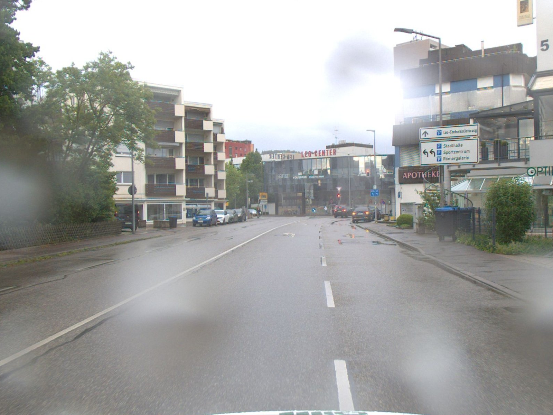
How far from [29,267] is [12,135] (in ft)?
25.0

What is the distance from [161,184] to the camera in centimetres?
5937

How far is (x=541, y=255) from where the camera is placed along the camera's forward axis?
16.5 m

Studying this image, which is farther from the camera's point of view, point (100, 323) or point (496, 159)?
point (496, 159)

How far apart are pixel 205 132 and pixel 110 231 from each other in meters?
44.1

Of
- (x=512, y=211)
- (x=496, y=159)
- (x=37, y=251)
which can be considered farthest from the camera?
(x=496, y=159)

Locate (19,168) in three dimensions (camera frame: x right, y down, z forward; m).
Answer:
(-9.57, -1.38, 21.10)

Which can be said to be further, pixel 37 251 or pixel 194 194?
pixel 194 194

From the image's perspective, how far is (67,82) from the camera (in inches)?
1041

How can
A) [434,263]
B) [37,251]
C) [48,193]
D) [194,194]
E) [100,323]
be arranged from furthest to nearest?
[194,194]
[48,193]
[37,251]
[434,263]
[100,323]

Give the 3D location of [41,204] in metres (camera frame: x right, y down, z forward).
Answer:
(-10.86, -0.15, 26.16)

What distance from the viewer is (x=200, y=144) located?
7223cm

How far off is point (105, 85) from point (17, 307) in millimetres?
19393

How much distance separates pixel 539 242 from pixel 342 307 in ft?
43.9

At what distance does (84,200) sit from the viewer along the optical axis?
1106 inches

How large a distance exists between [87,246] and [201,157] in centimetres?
5126

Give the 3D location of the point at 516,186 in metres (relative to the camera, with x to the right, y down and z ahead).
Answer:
(7.89, -0.65, 18.12)

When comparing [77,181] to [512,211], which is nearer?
[512,211]

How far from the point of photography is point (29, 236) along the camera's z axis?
2310 cm

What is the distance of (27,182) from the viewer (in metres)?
24.5

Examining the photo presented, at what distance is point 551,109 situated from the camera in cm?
2573

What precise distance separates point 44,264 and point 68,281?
20.2 feet

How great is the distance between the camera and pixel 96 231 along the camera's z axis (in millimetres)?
29729
